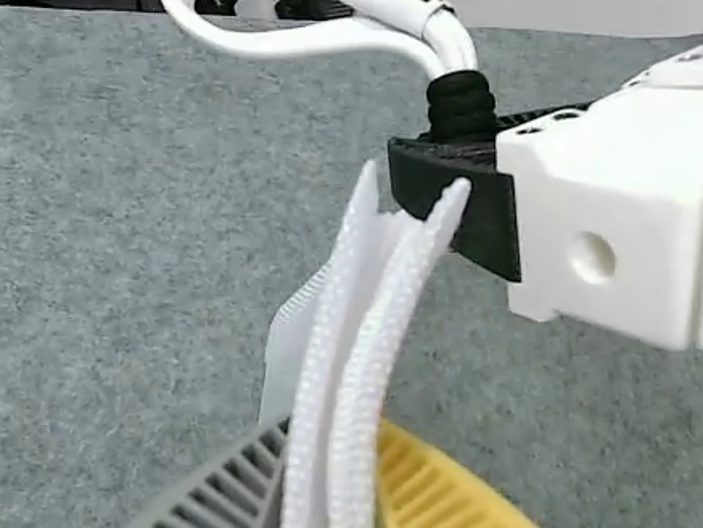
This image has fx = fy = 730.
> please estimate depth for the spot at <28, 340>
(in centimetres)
39.6 cm
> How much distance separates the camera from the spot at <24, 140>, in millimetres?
475 mm
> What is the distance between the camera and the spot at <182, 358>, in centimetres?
41.9 cm
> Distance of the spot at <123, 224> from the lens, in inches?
18.2 in
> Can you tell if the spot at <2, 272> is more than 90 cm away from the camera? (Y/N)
N
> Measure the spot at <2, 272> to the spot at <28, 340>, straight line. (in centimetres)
4.5 cm
